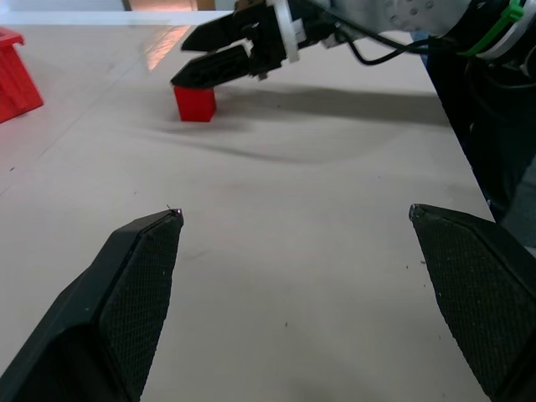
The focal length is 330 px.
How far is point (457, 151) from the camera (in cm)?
28.4
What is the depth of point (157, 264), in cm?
8.0
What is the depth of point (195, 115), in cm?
33.0
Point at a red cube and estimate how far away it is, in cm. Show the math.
Pixel: (194, 103)
Edge pixels: (177, 104), (215, 104)
Apparent size = 215 - 177 = 38 px
Actual size ≈ 3.7 cm
Distance = focal length * actual size / apparent size = 330 * 3.7 / 38 = 32.1 cm
